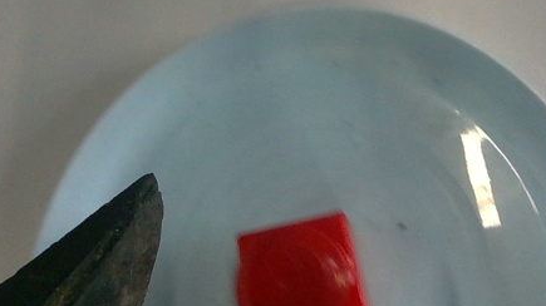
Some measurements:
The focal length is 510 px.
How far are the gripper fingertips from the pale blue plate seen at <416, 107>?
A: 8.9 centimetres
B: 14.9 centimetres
A: 8.9 centimetres
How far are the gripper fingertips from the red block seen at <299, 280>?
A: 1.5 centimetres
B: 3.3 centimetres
B: 3.3 centimetres
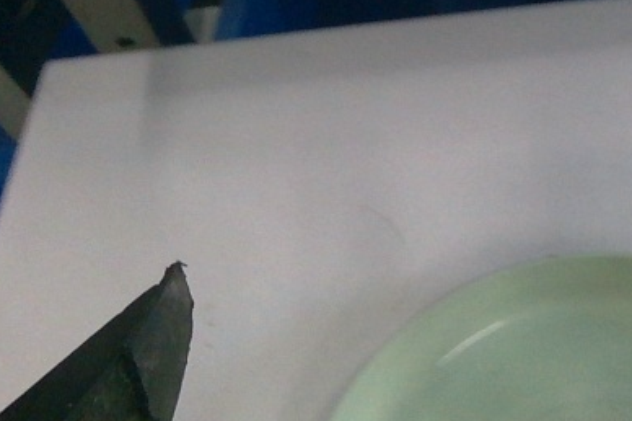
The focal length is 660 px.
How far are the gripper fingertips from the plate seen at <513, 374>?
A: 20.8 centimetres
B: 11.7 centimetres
B: 11.7 centimetres
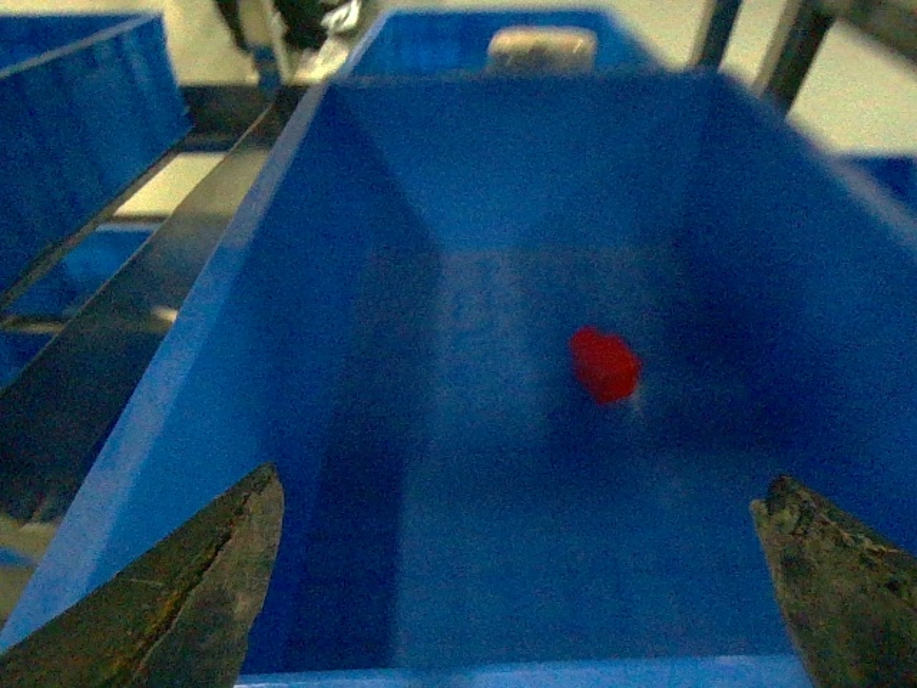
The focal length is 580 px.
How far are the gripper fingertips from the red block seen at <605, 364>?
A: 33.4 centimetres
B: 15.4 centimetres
A: 33.4 centimetres
